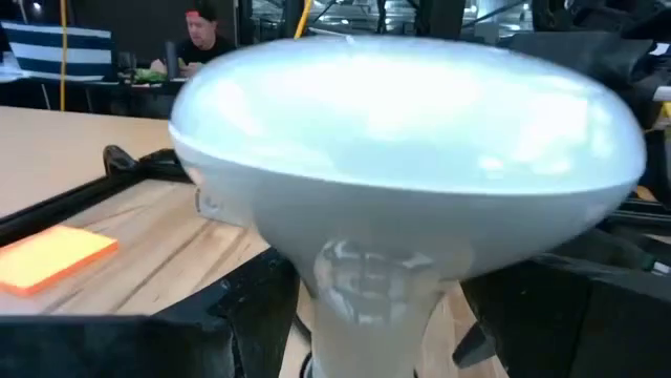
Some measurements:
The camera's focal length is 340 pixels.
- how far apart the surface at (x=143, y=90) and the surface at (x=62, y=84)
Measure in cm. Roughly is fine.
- About 42 cm
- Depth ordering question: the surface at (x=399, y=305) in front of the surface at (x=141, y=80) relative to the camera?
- Yes
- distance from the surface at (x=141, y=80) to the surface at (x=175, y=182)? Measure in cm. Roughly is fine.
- About 187 cm
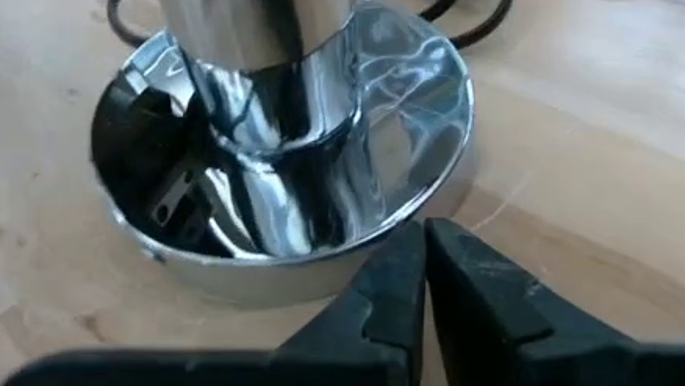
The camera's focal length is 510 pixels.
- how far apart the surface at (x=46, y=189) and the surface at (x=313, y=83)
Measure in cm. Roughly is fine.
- About 11 cm
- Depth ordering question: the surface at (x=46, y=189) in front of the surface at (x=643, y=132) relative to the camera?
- No
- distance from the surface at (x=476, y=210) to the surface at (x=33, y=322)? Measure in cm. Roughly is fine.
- About 11 cm
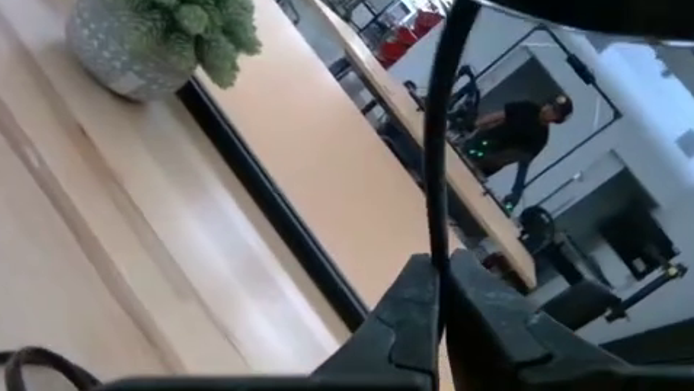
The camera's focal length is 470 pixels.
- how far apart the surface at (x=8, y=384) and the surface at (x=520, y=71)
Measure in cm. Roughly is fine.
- About 388 cm
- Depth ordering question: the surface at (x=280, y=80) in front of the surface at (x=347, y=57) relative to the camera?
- Yes
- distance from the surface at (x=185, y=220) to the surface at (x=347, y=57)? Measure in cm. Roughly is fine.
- About 222 cm
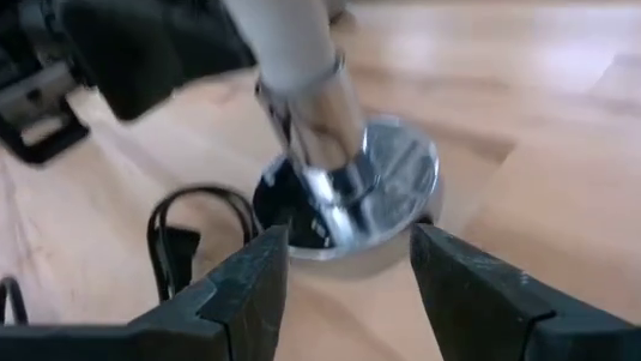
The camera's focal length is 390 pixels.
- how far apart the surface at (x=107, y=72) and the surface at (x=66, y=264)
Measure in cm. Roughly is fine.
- About 15 cm
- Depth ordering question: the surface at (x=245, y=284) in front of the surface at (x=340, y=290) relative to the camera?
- Yes
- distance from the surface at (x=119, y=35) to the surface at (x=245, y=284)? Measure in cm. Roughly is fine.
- About 13 cm
